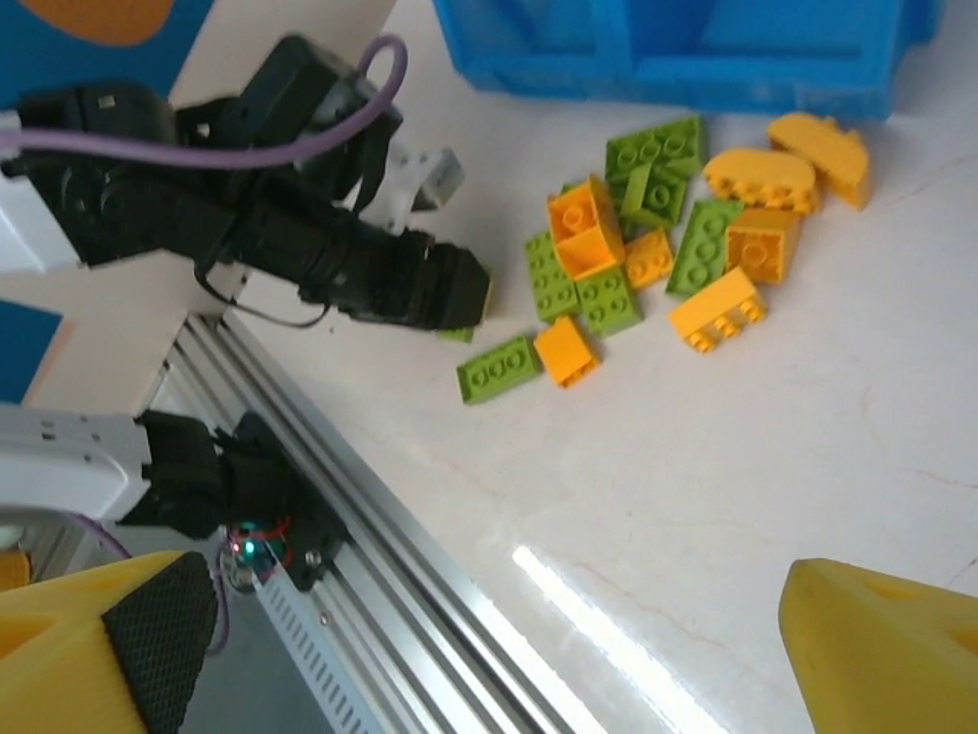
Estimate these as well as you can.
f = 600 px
Question: On which side of the lime green brick at (508,366) does the gripper appear in the picture, right or left?
Answer: Left

Question: With the translucent blue plastic tray at (735,72) as the fixed target, is the lime-green brick at (608,305) moved down or up in the image?
Answer: Up

Question: Look at the orange lego at (728,305): is the lime green brick at (508,366) to its left or its right in the photo?
Answer: Left

